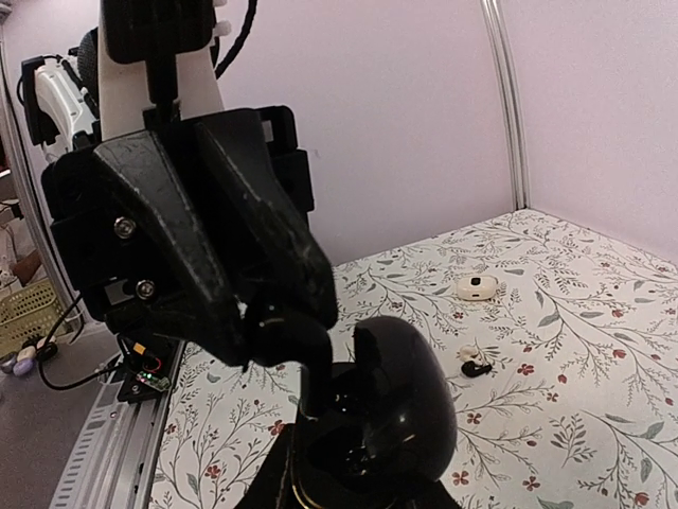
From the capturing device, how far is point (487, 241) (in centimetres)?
60.8

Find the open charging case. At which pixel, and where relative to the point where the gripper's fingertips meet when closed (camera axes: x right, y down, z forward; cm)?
[408,387], offset (1.2, -2.6, -2.6)

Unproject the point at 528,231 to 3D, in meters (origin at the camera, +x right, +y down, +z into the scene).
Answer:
(0.346, -0.037, 0.603)

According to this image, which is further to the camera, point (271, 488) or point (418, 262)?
point (418, 262)

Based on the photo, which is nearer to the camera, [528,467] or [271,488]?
[271,488]

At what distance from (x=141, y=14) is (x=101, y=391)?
1.690 feet

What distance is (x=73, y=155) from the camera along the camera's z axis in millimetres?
88

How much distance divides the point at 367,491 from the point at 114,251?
0.325 feet

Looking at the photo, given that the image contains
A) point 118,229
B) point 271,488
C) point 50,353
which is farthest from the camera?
point 50,353

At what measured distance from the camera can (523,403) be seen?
273mm

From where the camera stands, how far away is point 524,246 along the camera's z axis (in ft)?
1.81

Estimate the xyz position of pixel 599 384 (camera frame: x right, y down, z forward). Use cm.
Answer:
(23.9, 12.2, 25.8)

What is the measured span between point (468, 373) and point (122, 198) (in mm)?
332

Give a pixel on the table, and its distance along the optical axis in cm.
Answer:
[593,319], 33.9 cm

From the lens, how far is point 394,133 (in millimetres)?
669

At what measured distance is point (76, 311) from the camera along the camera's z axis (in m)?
0.62

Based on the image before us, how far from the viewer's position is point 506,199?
2.530 ft

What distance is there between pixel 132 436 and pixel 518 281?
0.53m

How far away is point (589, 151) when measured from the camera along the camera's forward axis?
0.52m
